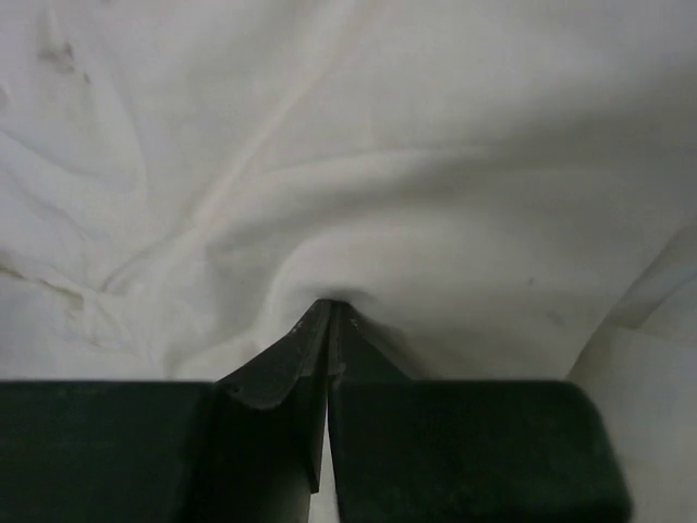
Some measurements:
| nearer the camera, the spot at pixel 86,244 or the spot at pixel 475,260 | spot at pixel 475,260 |
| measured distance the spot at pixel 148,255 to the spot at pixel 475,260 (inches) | 6 |
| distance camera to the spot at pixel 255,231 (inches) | 6 |
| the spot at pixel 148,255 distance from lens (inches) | 8 |
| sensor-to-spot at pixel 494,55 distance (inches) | 4 |
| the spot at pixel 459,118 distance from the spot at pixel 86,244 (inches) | 8 |
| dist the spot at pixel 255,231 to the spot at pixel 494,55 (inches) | 4 |
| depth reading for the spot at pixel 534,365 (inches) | 5 |
